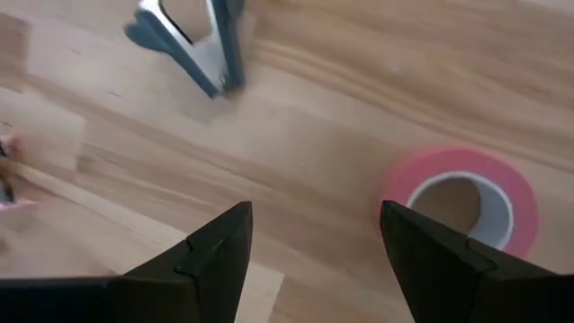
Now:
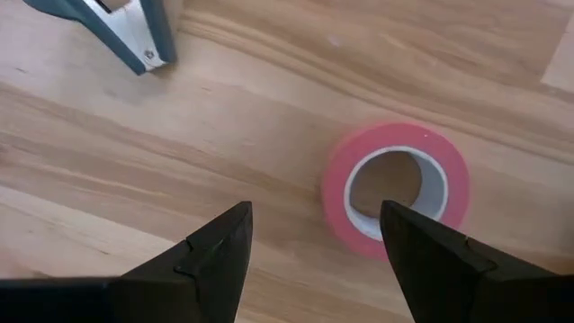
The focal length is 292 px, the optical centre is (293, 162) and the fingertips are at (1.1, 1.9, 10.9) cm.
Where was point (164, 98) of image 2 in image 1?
[232, 119]
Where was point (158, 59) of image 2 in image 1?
[230, 84]
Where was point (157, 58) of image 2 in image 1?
[229, 83]
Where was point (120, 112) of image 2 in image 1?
[193, 131]
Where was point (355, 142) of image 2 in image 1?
[415, 166]
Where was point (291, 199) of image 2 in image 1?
[346, 219]
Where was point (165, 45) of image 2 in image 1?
[237, 71]
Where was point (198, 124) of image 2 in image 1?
[261, 143]
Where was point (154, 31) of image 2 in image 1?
[228, 59]
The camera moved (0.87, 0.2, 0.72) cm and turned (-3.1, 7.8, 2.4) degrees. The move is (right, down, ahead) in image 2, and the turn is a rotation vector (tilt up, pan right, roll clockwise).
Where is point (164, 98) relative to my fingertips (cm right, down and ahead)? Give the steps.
Same point in image 1: (232, 119)
Lens distortion: small
Corrected for the turn = (232, 119) rotated by (3.1, -7.8, -2.4) degrees = (186, 104)
Disparity in x = 186 - 164 = 22 px
Pixels from centre = 186 - 293 = -107 px
Depth = (focal length * move right - pixels from centre * move ahead) / disparity = (292 * 0.87 - (-107) * 0.72) / 22 = (254.04 - (-77.04)) / 22 = 331.08 / 22 = 15.0 cm
Right of the camera = (x - centre x) * depth / focal length = (164 - 293) * 15.0 / 292 = -6.6 cm
Down from the camera = (y - centre y) * depth / focal length = (98 - 162) * 15.0 / 292 = -3.3 cm
Offset = (right, down, depth) - fingertips = (-6.6, -3.3, 15.0) - (1.1, 1.9, 10.9) = (-7.7, -5.2, 4.1) cm
Is that point where the fingertips would close? no
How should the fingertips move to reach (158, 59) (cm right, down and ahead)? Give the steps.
Same point in image 1: (230, 84)
Lens distortion: small
Corrected for the turn = (230, 84) rotated by (3.1, -7.8, -2.4) degrees = (182, 67)
Disparity in x = 182 - 158 = 24 px
Pixels from centre = 182 - 293 = -111 px
Depth = (focal length * move right - pixels from centre * move ahead) / disparity = (292 * 0.87 - (-111) * 0.72) / 24 = (254.04 - (-79.92)) / 24 = 333.96 / 24 = 13.9 cm
Right of the camera = (x - centre x) * depth / focal length = (158 - 293) * 13.9 / 292 = -6.4 cm
Down from the camera = (y - centre y) * depth / focal length = (59 - 162) * 13.9 / 292 = -4.9 cm
Offset = (right, down, depth) - fingertips = (-6.4, -4.9, 13.9) - (1.1, 1.9, 10.9) = (-7.5, -6.8, 3.0) cm
Is that point where the fingertips would close? no
